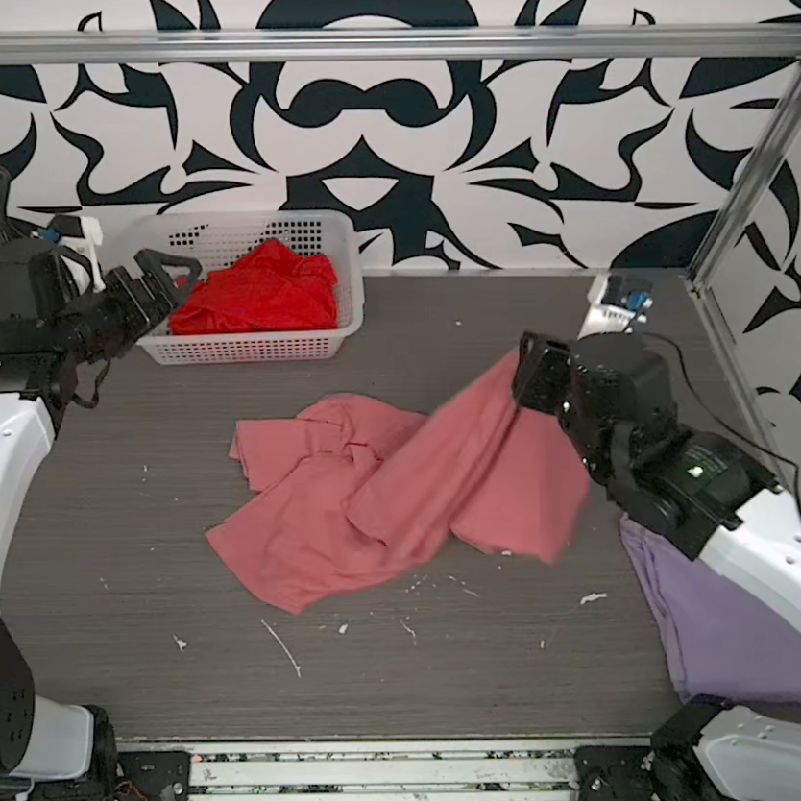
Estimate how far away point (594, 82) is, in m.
1.02
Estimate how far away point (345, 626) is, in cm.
86.2
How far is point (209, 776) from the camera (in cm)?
76.5
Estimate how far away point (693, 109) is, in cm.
105.2
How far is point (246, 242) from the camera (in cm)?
120.9
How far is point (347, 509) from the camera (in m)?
0.94
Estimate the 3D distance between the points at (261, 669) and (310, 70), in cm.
77.6
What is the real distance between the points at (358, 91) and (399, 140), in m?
0.10
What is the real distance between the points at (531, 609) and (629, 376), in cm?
45.8
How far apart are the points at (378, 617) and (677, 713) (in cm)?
32.7
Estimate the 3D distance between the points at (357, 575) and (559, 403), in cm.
37.6
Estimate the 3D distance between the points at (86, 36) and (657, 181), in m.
0.87
